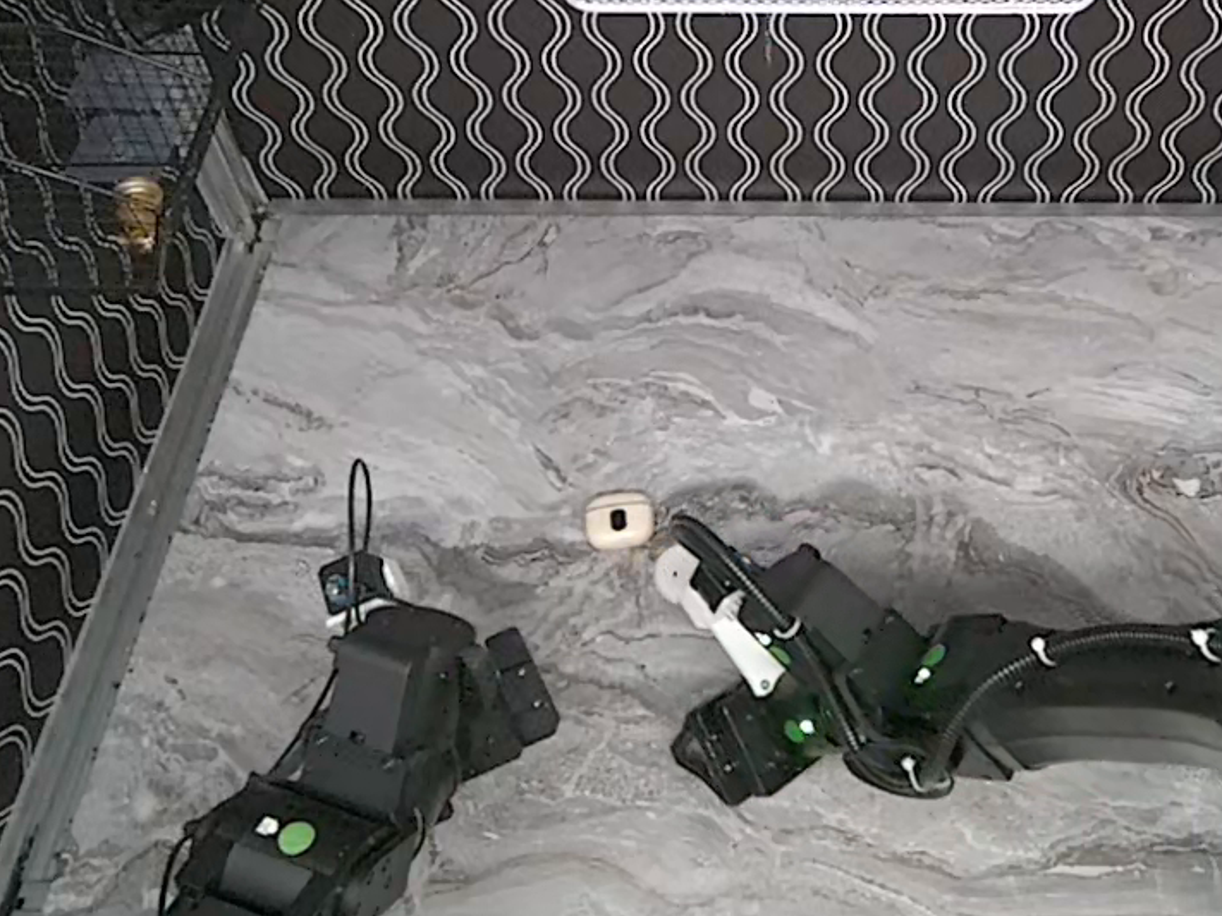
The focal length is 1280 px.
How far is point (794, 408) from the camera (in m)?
1.085
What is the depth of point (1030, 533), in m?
1.014
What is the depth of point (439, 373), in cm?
110.7
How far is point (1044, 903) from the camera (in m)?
0.844
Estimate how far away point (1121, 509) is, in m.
1.025
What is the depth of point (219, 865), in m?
0.562
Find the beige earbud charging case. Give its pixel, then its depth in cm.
(614, 523), 99.2 cm
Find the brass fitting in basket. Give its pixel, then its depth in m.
(140, 196), 0.833 m
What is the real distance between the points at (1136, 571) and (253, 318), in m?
0.790
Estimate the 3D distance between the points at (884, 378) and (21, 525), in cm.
66.8
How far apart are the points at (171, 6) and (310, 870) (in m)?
0.651
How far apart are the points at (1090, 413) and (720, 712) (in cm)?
44.9
